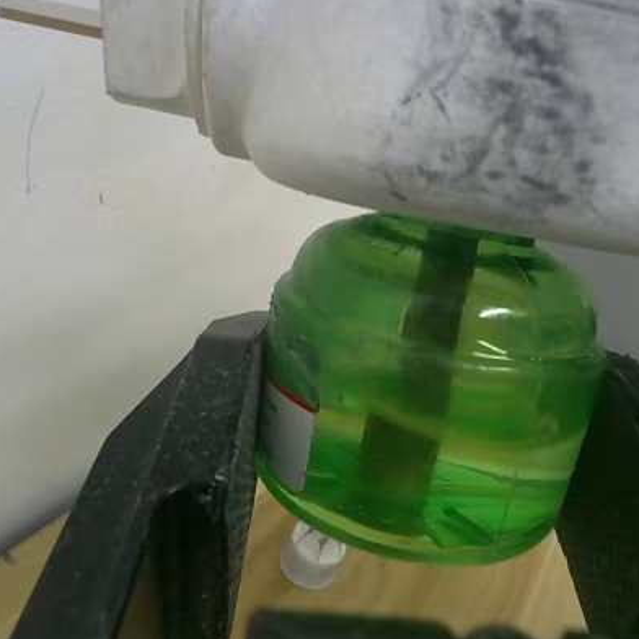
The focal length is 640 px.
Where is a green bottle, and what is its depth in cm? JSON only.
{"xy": [432, 352], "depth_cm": 6.9}
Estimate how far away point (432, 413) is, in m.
0.071
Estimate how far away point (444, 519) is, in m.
0.075
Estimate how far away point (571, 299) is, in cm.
7.5
